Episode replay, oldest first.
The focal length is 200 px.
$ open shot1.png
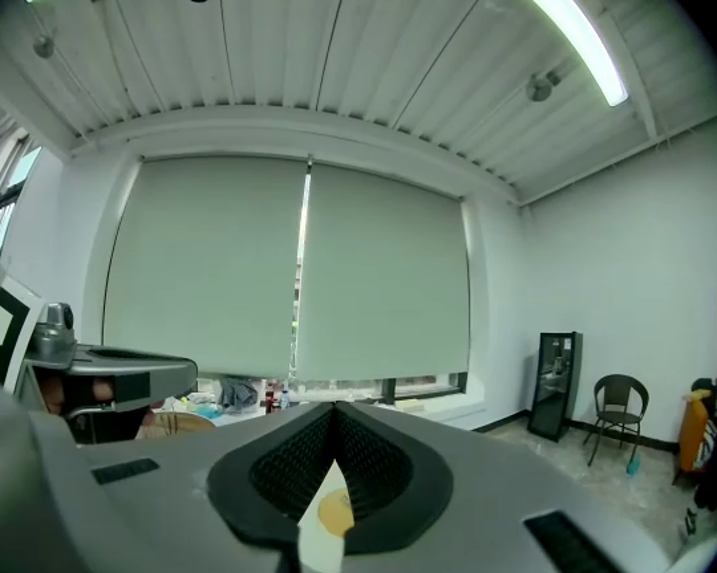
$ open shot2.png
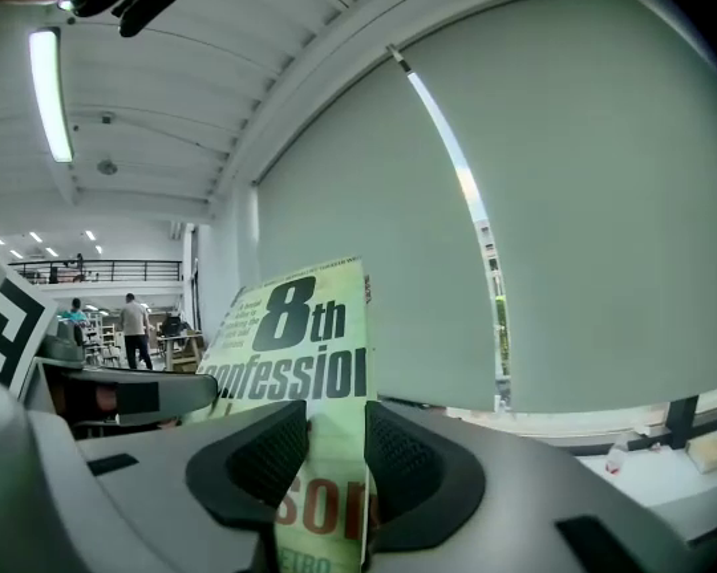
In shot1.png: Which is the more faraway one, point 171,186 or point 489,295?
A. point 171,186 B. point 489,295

B. point 489,295

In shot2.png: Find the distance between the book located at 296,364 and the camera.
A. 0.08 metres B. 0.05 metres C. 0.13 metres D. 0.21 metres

C. 0.13 metres

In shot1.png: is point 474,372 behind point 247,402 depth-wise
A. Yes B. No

A. Yes

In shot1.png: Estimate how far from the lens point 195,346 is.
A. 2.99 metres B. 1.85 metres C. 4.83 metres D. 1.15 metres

D. 1.15 metres

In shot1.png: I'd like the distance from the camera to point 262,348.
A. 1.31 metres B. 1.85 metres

A. 1.31 metres

